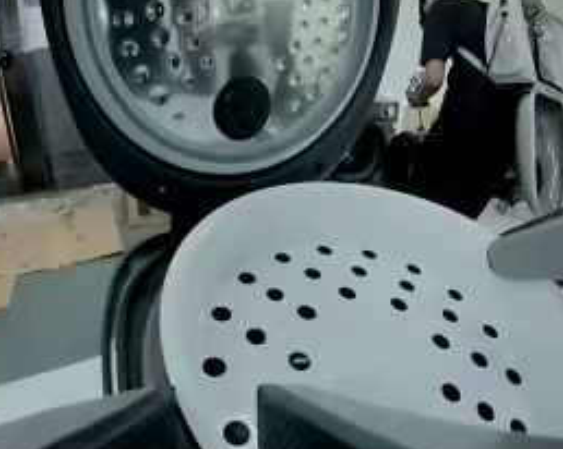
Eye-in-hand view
Where in the image do you see any tray, and how far from the camera (in m)? Not visible? Then just say "n/a".
(391, 319), 0.16 m
Could you estimate how far point (33, 262) is from the camera, in m? Just the number.
1.48
Quick one: depth of point (38, 129), in m? Just the number.
2.06
